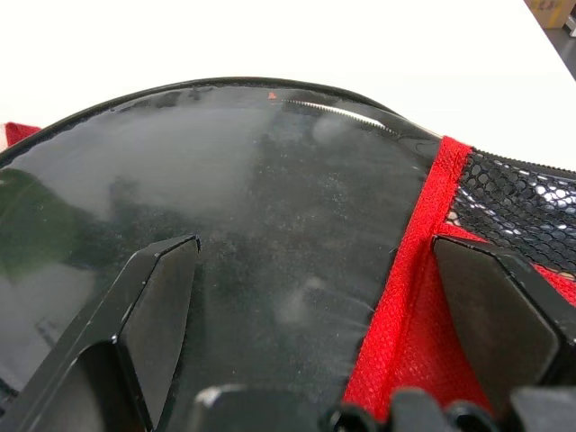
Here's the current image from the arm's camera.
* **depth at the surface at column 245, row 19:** 28.0 cm
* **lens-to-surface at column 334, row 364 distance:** 9.0 cm
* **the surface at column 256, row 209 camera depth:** 12.4 cm
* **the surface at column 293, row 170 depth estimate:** 13.6 cm
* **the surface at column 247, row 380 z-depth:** 8.8 cm
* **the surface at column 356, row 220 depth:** 12.0 cm
